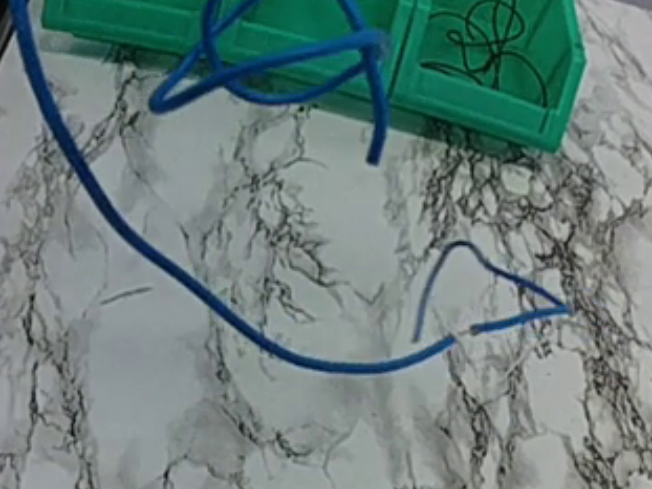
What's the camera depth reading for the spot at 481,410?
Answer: 37.4 cm
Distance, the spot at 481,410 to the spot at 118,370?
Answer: 19.0 cm
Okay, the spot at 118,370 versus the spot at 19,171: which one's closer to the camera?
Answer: the spot at 118,370
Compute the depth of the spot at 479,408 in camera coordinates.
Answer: 37.4 cm
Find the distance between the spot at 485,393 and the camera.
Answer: 38.0 cm
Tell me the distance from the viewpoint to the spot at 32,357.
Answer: 34.0 cm
